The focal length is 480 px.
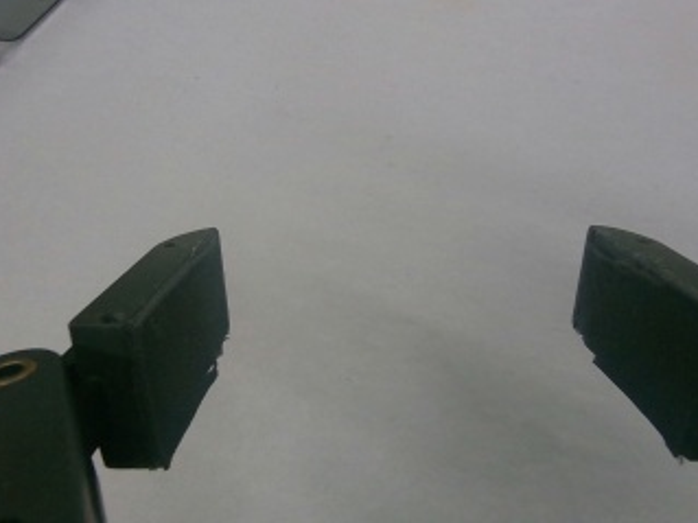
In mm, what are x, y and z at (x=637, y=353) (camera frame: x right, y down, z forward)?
(51, 16, 81)

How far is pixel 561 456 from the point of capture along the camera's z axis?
12.4cm

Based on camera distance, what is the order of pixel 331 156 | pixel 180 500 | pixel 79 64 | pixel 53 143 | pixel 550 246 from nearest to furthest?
pixel 180 500
pixel 550 246
pixel 331 156
pixel 53 143
pixel 79 64

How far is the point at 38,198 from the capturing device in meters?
0.195

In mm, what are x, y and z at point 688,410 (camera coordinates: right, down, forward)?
(52, 23, 71)

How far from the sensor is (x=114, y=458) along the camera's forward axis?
0.237 feet

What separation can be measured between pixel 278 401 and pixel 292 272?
0.139ft

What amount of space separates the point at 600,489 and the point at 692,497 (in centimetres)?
2.2

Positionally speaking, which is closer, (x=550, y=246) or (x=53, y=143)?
(x=550, y=246)

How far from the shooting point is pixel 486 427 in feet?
0.425

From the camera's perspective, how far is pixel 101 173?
0.197 meters

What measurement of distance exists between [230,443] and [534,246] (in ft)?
0.370

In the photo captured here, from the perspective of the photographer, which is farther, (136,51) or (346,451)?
(136,51)

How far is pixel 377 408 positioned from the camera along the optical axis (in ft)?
0.447

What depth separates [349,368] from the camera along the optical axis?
0.470 ft

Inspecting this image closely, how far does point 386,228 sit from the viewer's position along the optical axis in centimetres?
16.7

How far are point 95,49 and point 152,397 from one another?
0.770 feet

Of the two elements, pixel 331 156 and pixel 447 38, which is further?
pixel 447 38

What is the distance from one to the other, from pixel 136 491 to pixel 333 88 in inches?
6.50

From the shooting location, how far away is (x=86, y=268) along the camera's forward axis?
6.87 inches

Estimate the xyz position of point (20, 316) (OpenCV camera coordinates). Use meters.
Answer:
(-0.113, 0.019, 0.167)

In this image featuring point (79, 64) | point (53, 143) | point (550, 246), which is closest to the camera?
point (550, 246)

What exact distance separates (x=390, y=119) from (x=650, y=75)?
10.8 centimetres
